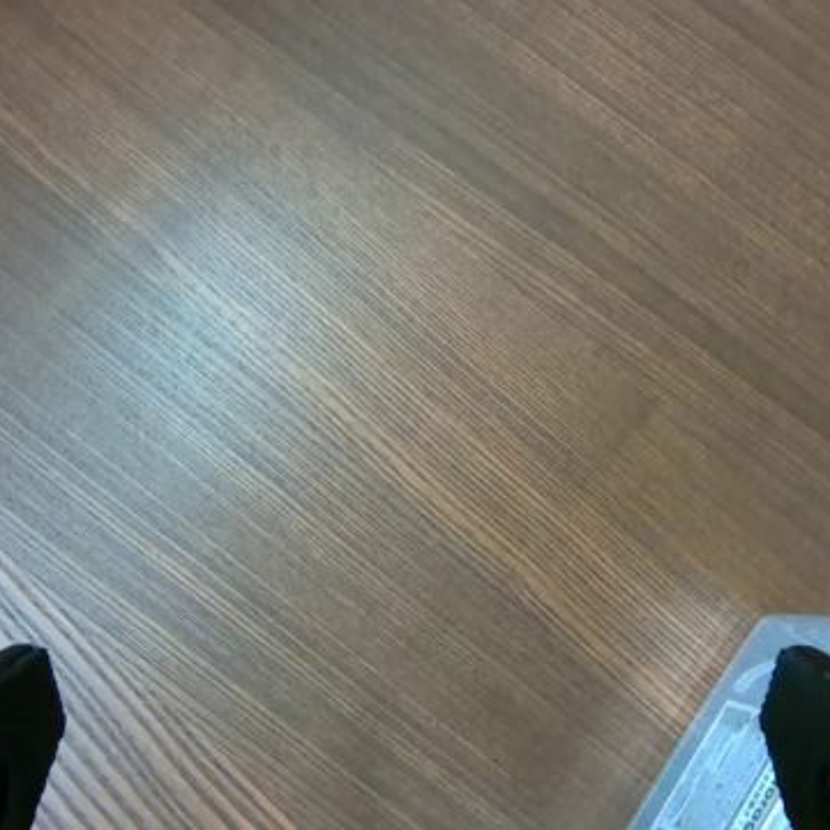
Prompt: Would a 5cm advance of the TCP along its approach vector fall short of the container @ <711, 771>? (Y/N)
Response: Y

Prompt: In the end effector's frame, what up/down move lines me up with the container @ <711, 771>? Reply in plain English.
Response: The gripper's vertical error to the container @ <711, 771>, expressed in its own frame, is 15.8cm down.

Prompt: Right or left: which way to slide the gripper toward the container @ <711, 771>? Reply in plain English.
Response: Relative to my fingers, the container @ <711, 771> is on my right.

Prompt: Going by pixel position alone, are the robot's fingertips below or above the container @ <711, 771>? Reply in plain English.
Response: The robot's fingertips appear above the container @ <711, 771> in the photo.

